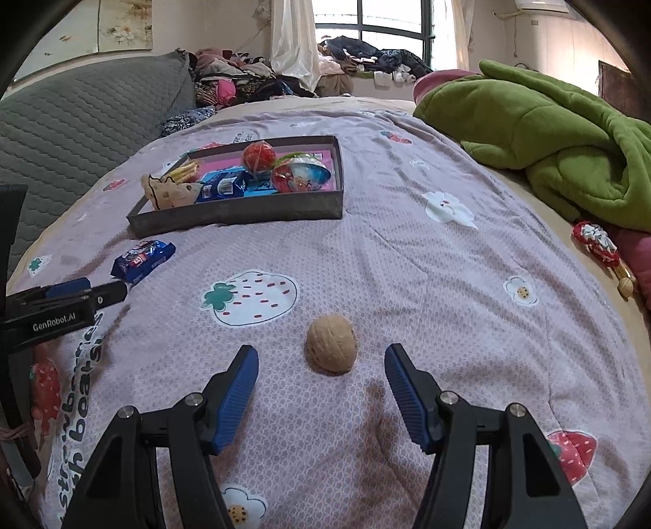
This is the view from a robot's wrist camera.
Find the difference in distance from the camera, pixel 368,73 versus the walnut @ 332,344. Use a full sentence.
The additional distance from the camera to pixel 368,73, beyond the walnut @ 332,344, is 174.6 centimetres.
how far the walnut @ 332,344 from pixel 368,73
Use a full sentence.
Pixel 368,73 lies at a distance from the walnut @ 332,344 of about 287.8 centimetres.
Estimate the distance from the camera to pixel 500,142. Tell me briefly.
Pixel 500,142 is at a depth of 39.1 centimetres.
What depth would a depth sensor at the camera report for pixel 363,230? Tell me briefly.
Pixel 363,230 appears at a camera distance of 24.8 centimetres.
Pixel 281,91 is how far from the camera? Tell me briefly.
Pixel 281,91 sits 145.7 centimetres from the camera.
From pixel 204,381, how far is pixel 301,258? Tell me briefly.
From pixel 204,381 to pixel 301,258 it is 13.1 centimetres.
Is the distance from the camera to pixel 204,381 greater than the distance to pixel 301,258? True or false?
false
